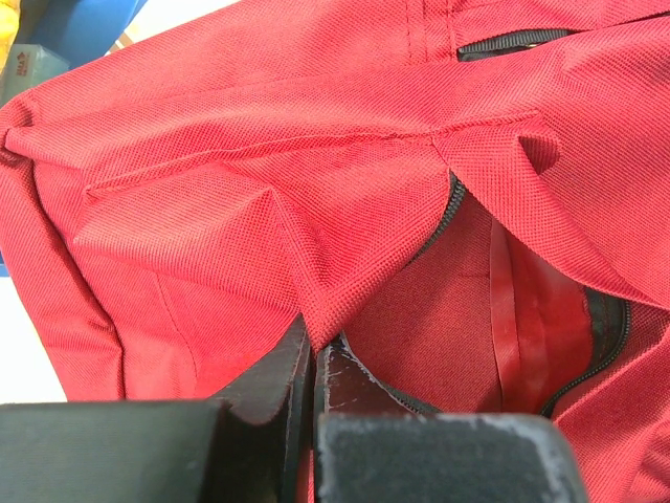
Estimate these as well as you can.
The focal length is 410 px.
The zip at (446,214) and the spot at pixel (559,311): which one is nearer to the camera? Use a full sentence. Weighing the zip at (446,214) against the spot at pixel (559,311) for camera distance, the nearer is the zip at (446,214).
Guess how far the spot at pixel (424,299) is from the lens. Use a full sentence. The spot at pixel (424,299) sits 16.9 centimetres from the camera.
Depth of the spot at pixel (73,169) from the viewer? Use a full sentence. The camera depth at the spot at pixel (73,169) is 16.3 centimetres.
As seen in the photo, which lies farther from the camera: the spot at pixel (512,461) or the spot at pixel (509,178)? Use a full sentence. Looking at the spot at pixel (512,461) and the spot at pixel (509,178), the one further back is the spot at pixel (509,178).
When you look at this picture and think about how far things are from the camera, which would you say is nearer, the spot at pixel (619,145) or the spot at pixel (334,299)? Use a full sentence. Between the spot at pixel (619,145) and the spot at pixel (334,299), the one that comes first in depth is the spot at pixel (334,299).
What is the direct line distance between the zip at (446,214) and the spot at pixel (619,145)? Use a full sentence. As the crow flies, the zip at (446,214) to the spot at pixel (619,145) is 7.1 centimetres.
